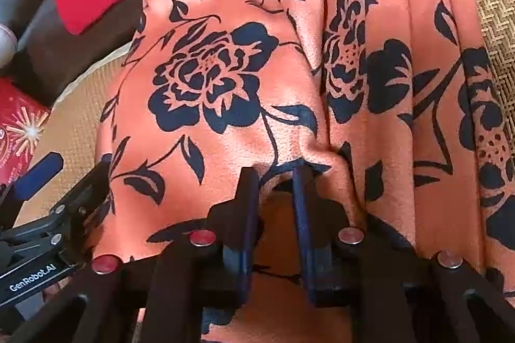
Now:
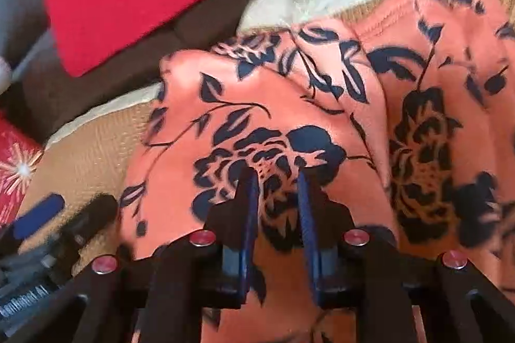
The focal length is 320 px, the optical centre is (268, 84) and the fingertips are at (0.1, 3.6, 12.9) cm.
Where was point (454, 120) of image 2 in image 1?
out of view
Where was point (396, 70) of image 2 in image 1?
out of view
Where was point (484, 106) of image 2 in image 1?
out of view
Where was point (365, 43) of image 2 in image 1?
out of view
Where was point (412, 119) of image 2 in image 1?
[342, 9]
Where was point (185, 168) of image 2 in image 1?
[148, 73]
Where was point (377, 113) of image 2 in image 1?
[313, 9]
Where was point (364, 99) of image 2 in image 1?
out of view
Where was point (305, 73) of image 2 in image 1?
out of view
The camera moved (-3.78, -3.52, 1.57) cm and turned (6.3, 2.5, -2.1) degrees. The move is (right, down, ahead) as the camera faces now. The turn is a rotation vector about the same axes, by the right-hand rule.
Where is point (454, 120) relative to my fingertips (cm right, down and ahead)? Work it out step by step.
Match in image 1: out of view, so can't triangulate
Depth by eye ≈ 11.6 cm
Right of the camera ≈ 7.7 cm
Down from the camera ≈ 1.5 cm
Offset = (right, down, depth) - fingertips = (7.7, 1.5, 11.6) - (0.1, 3.6, 12.9) = (7.6, -2.1, -1.3) cm
Between the fingers? no
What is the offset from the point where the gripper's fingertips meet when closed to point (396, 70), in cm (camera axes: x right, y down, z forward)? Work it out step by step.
Match in image 1: out of view, so can't triangulate
Depth by eye ≈ 15.7 cm
Right of the camera ≈ 6.7 cm
Down from the camera ≈ -0.8 cm
Offset = (right, down, depth) - fingertips = (6.7, -0.8, 15.7) - (0.1, 3.6, 12.9) = (6.6, -4.4, 2.8) cm
Between the fingers? no
